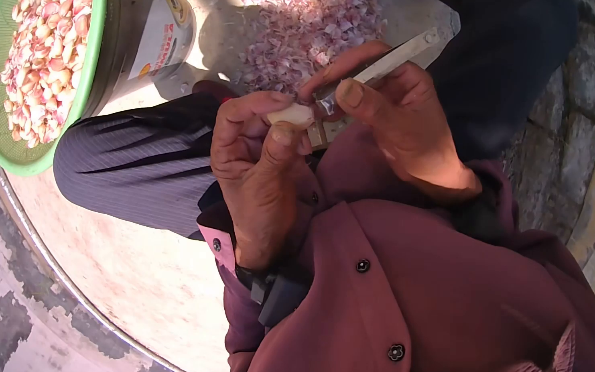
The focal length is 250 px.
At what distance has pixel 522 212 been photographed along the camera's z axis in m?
1.004

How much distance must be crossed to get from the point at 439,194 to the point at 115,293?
5.592 ft

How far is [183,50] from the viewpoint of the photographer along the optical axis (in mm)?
486

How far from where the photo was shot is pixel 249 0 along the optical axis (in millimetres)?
465

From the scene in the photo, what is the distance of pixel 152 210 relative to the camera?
240mm

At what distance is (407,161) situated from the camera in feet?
0.540

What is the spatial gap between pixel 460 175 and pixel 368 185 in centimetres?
10.5

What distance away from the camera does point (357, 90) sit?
13.6 centimetres

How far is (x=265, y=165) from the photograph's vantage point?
0.169 metres

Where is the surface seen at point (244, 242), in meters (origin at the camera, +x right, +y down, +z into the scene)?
(-0.046, 0.050, 0.208)

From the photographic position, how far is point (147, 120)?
259 mm

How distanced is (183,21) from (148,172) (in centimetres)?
41.2

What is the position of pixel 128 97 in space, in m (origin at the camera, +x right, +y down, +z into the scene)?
(-0.511, -0.261, 0.581)

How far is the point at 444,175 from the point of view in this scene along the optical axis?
17.0cm

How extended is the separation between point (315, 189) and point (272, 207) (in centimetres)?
10.5

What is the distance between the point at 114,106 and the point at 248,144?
2.225 feet

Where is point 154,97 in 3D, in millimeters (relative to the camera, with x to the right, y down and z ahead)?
(-412, -249, 587)
